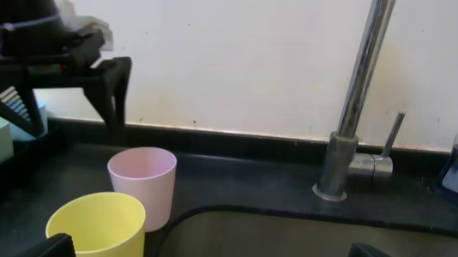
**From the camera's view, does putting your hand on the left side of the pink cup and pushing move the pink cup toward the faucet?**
yes

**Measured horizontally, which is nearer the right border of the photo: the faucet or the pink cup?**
the faucet

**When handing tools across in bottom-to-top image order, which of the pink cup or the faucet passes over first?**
the pink cup

